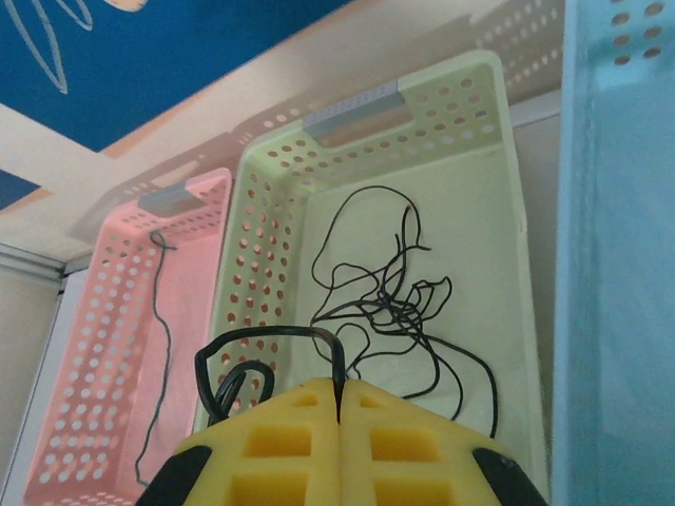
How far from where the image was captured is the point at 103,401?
422 millimetres

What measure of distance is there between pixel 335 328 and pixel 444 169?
5.95 inches

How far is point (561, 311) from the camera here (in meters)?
0.173

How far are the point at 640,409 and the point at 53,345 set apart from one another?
698mm

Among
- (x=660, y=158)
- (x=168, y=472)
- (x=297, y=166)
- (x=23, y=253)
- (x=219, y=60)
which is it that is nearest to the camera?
(x=168, y=472)

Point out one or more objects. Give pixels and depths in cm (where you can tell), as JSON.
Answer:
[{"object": "green basket", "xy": [265, 211], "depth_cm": 35.2}, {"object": "black wire", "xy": [269, 333]}, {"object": "blue basket", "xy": [622, 265], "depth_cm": 23.4}]

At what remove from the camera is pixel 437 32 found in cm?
27.7

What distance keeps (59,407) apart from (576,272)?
447mm

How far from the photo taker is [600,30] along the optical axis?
0.235 metres

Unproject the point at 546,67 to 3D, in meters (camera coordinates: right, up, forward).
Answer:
(0.154, 0.135, 0.300)

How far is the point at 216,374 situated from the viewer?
0.289m

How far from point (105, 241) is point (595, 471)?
0.468 metres

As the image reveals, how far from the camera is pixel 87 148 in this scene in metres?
0.411

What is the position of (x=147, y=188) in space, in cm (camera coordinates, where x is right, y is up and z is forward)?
(-21.8, 7.5, 47.8)

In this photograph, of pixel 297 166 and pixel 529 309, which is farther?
pixel 297 166

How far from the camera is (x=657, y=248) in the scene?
22.8 cm

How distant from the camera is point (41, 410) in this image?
1.839 feet

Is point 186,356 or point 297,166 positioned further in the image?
point 186,356
